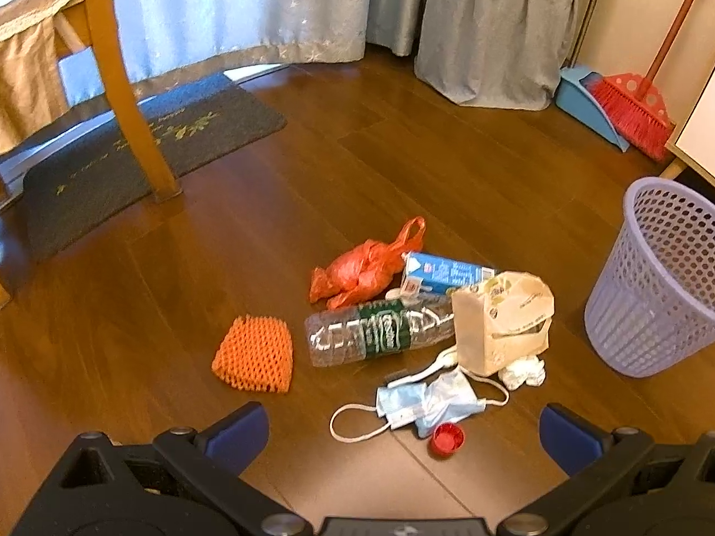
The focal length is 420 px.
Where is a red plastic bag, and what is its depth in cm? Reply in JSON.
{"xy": [359, 275], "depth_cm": 52.0}
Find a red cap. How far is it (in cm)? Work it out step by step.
Pixel: (447, 441)
Endpoints: (431, 455), (460, 426)
Span in pixels = sqrt((460 - 431)^2 + (455 - 426)^2) = 41 px
Actual span ≈ 4.8 cm
Distance = focal length * actual span / span in pixels = 420 * 4.8 / 41 = 49.2 cm
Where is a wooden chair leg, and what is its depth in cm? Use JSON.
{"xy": [125, 99], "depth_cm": 45.1}
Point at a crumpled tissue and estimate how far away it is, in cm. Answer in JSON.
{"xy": [523, 372], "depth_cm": 50.4}
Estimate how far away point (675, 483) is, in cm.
6.6
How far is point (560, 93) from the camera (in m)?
0.96
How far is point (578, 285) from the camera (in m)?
0.66
